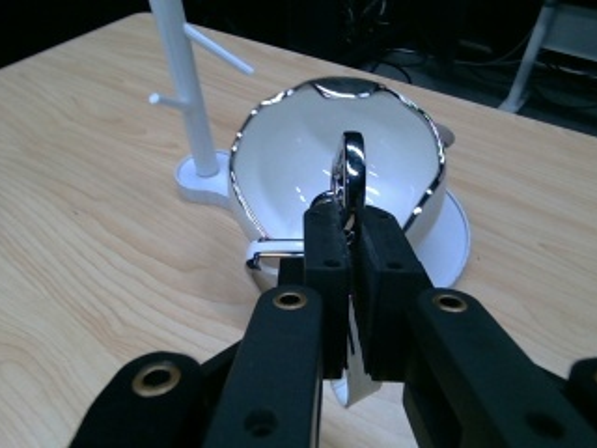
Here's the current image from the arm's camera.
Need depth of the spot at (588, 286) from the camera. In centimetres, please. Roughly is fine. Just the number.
27
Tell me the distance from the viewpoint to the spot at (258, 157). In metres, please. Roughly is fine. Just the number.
0.28
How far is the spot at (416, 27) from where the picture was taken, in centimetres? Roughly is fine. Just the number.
174
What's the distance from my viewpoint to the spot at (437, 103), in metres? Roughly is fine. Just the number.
0.44
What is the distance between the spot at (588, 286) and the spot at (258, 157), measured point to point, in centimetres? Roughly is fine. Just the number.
25
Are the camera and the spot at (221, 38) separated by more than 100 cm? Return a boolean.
false
